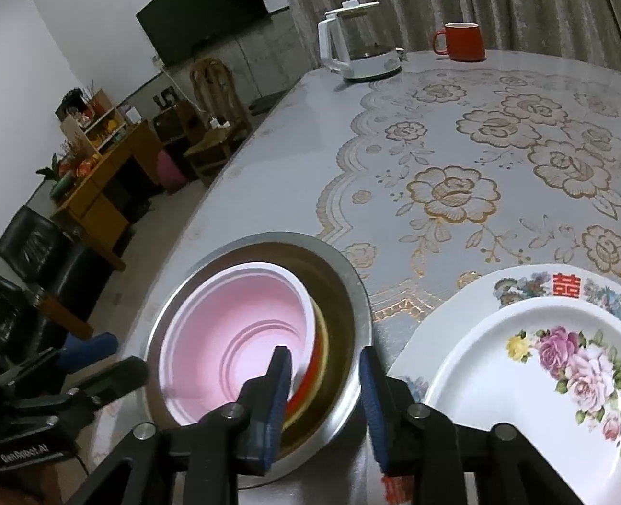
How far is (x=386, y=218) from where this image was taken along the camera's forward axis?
265 mm

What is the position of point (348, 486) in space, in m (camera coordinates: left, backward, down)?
(-0.022, -0.136, 0.140)

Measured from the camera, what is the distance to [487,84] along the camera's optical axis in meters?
0.391

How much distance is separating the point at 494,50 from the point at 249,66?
71.26 inches

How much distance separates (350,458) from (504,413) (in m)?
0.097

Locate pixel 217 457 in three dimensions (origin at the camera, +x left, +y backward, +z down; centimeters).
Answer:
(2.3, -5.5, 4.8)

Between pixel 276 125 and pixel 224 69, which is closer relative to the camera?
pixel 276 125

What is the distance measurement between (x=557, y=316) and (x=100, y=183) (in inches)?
110.39

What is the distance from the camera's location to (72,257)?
5.994 ft

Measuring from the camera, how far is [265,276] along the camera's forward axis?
19.3cm

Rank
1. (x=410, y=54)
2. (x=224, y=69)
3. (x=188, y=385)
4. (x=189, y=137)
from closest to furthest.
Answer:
1. (x=188, y=385)
2. (x=410, y=54)
3. (x=224, y=69)
4. (x=189, y=137)

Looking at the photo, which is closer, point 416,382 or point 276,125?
point 416,382

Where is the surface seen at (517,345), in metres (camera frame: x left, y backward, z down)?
(-0.121, -0.135, 0.052)

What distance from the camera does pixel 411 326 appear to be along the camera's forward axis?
0.192 meters

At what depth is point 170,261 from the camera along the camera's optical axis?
0.359 meters

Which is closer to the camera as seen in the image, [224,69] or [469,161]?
[469,161]

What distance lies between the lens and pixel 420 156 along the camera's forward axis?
31.0 cm

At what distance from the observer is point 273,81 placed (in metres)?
1.898

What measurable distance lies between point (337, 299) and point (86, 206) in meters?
2.583

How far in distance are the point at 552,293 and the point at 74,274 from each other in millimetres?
2619

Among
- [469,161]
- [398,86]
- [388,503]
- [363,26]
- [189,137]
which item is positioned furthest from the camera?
[189,137]

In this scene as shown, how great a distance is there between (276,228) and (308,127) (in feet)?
0.773

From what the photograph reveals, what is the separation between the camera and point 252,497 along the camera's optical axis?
0.483 feet
